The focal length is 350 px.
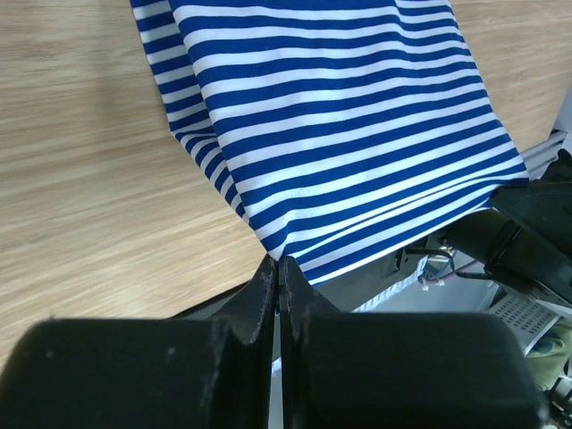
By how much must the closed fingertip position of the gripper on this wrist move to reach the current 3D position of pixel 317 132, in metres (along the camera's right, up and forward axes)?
(0.017, 0.054, 0.003)

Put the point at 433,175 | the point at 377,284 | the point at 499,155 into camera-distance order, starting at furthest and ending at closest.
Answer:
the point at 377,284
the point at 499,155
the point at 433,175

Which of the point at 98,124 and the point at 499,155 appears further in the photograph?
the point at 499,155

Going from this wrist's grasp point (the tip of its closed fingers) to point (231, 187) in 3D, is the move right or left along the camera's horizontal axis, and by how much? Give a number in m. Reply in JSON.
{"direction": "left", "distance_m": 0.019}

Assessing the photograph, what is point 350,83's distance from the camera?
0.17m

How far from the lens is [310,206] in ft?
0.48

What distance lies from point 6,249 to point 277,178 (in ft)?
0.45

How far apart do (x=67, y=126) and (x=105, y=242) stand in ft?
0.22

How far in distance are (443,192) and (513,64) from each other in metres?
0.29

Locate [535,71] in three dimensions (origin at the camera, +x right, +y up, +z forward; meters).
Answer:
(0.294, 0.172, 0.410)

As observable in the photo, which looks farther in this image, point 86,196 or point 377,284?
point 377,284

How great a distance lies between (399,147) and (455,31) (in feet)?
0.33

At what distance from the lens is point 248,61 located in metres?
0.14

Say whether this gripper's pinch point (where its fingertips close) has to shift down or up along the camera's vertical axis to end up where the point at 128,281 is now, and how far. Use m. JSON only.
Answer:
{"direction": "down", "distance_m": 0.022}

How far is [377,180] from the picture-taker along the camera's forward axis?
0.542 feet

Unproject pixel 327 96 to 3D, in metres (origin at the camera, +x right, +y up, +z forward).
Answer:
(0.018, 0.054, 0.157)

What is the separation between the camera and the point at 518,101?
1.376ft

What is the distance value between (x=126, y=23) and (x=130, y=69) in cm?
1.9

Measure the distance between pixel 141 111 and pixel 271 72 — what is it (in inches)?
2.88

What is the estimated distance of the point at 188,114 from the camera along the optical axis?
17.7 cm

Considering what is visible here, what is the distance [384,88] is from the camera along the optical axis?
0.17 m

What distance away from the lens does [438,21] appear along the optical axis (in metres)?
0.21

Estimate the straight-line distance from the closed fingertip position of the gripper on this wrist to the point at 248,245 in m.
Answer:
0.12

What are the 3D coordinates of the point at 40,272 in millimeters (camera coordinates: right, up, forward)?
(-129, -29, 181)

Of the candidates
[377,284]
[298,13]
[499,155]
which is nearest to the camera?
[298,13]

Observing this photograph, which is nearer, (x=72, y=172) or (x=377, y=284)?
(x=72, y=172)

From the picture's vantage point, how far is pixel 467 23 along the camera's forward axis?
297mm
